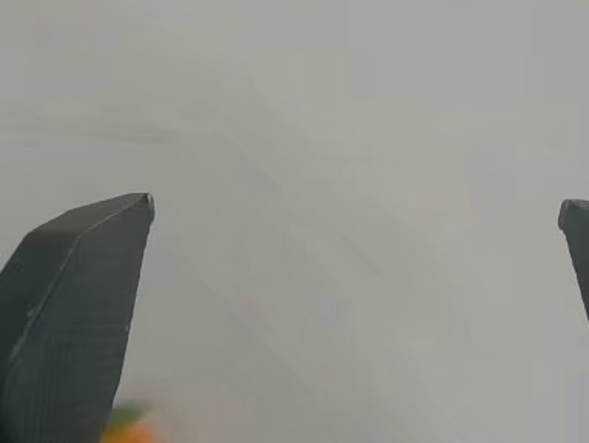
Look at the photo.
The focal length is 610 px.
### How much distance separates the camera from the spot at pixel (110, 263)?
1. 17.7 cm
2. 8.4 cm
2. 8.4 cm

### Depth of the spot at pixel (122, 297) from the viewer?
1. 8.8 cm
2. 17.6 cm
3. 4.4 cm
1. 8.8 cm

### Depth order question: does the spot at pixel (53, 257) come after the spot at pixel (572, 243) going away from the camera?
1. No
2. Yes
1. No

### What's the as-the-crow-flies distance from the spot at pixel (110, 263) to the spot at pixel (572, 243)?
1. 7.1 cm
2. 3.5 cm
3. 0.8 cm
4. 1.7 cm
1. 7.1 cm

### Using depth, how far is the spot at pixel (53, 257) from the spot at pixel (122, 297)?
1.8 cm

